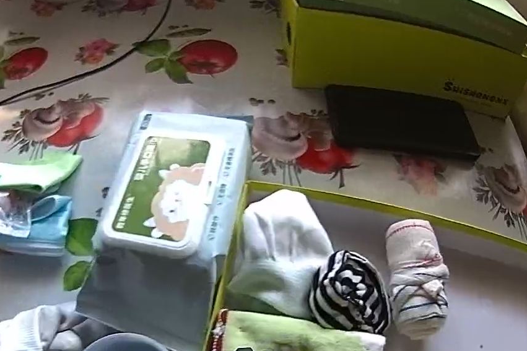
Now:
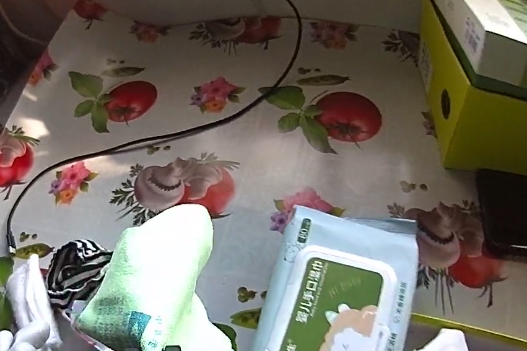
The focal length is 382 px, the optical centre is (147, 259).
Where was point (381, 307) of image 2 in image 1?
[209, 164]
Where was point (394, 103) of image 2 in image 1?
[251, 44]
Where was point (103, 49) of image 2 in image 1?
[6, 23]
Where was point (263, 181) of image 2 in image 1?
[129, 110]
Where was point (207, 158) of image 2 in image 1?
[83, 97]
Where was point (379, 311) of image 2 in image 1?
[207, 167]
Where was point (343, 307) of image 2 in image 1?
[174, 166]
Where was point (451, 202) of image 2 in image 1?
[299, 111]
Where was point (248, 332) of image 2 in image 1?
hidden
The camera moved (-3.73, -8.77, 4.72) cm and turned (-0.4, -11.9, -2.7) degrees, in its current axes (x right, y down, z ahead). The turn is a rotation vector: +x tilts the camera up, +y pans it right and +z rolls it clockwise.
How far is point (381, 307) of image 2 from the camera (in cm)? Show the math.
In image 1: (209, 164)
Lens distortion: too large to triangulate
Depth by eye: about 18.2 cm
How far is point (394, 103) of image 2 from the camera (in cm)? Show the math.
In image 1: (251, 44)
Lens distortion: too large to triangulate
Depth by eye: about 29.2 cm
